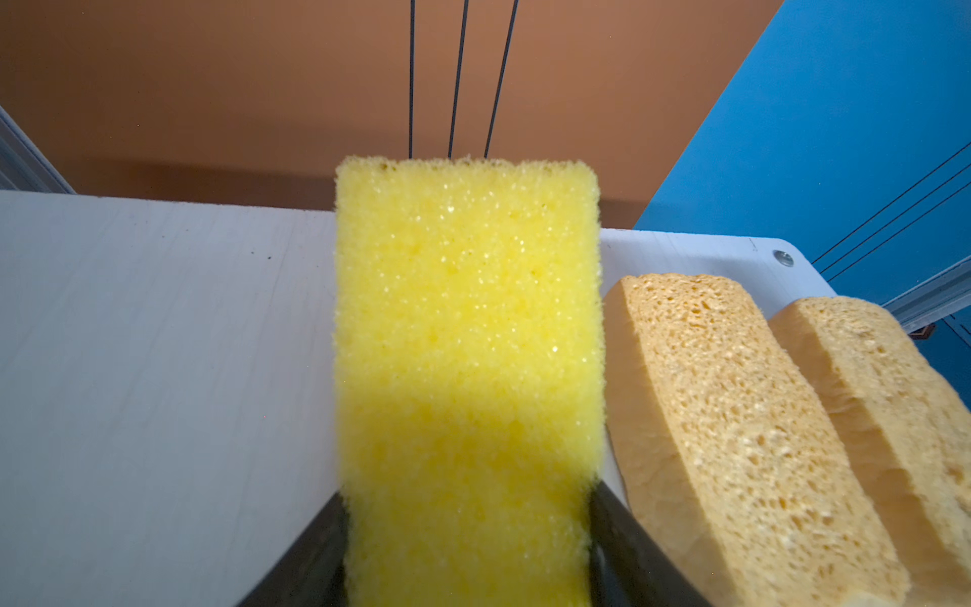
Prompt: The distance from the gripper fingertips to the bright yellow sponge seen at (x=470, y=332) is what (inches)?
Response: 1.9 inches

